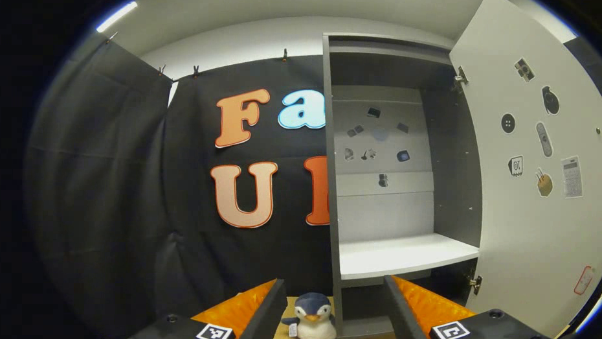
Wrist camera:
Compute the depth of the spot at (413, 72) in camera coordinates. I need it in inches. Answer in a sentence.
It's about 21.3 inches away.
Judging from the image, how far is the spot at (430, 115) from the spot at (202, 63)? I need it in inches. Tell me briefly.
Best guess: 54.2 inches.
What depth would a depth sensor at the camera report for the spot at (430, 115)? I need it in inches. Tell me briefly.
Somewhere near 24.6 inches.
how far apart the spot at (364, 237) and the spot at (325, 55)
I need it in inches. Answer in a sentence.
My estimate is 24.9 inches.
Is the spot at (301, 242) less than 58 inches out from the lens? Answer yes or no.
yes
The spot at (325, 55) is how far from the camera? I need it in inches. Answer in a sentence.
The spot at (325, 55) sits about 17.0 inches away.
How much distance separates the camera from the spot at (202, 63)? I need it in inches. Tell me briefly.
Approximately 43.5 inches.
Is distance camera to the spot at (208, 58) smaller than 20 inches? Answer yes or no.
no
